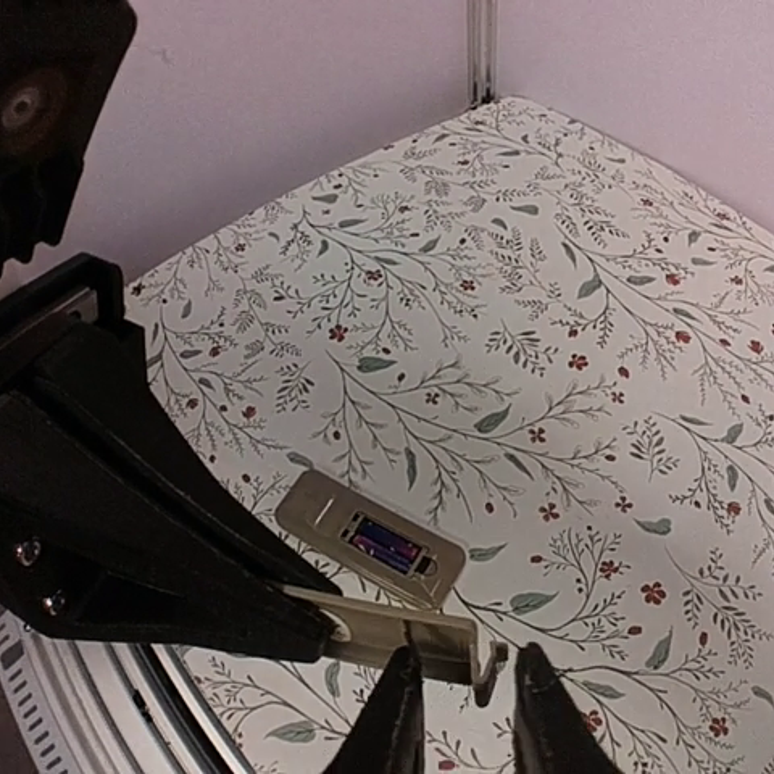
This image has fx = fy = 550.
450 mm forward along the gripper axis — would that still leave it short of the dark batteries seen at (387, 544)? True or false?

false

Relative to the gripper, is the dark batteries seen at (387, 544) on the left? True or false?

true

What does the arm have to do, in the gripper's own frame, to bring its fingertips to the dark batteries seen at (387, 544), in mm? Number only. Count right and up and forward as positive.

-47, -153, 205

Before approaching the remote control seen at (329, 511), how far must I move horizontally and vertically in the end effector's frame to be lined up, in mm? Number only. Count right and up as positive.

-87, -140

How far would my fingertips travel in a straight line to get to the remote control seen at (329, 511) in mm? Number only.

276

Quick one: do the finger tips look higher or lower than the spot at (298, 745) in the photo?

higher

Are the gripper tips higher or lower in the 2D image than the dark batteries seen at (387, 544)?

lower

